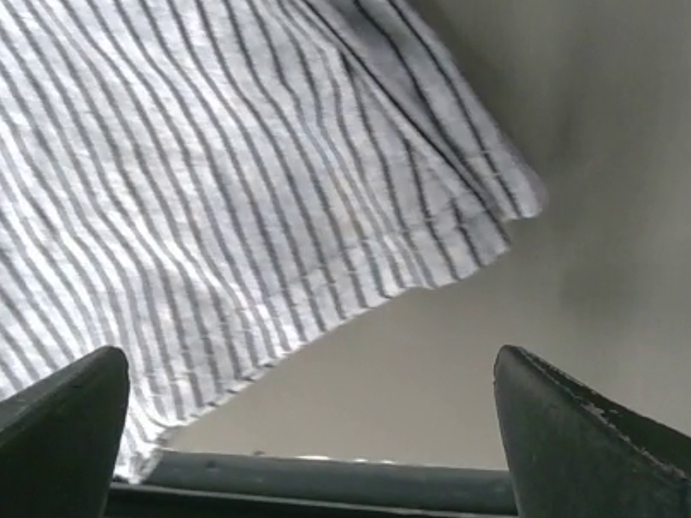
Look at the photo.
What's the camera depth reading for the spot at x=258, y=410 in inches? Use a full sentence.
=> Seen from the camera, the spot at x=258, y=410 lies at a depth of 8.2 inches.
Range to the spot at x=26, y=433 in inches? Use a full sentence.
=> In this image, the depth of the spot at x=26, y=433 is roughly 3.7 inches.
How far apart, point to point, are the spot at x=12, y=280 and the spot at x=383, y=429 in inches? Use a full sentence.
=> The direct distance between the spot at x=12, y=280 and the spot at x=383, y=429 works out to 5.0 inches.
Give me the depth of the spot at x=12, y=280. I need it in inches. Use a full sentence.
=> The spot at x=12, y=280 appears at a camera distance of 8.4 inches.
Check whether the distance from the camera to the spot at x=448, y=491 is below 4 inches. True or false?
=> false
